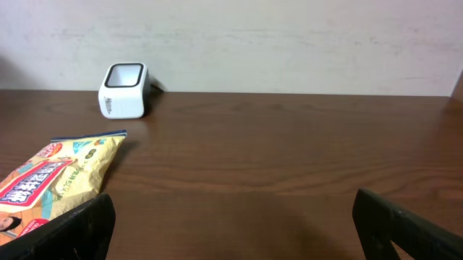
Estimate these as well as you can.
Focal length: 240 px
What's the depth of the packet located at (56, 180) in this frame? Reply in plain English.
The camera's distance to the packet located at (56, 180) comes out to 291 millimetres.

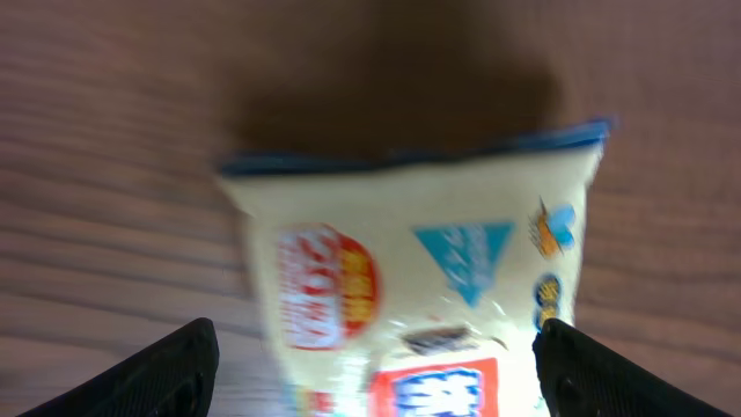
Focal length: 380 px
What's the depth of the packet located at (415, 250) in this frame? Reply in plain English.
The camera's distance to the packet located at (415, 250) comes out to 129 millimetres.

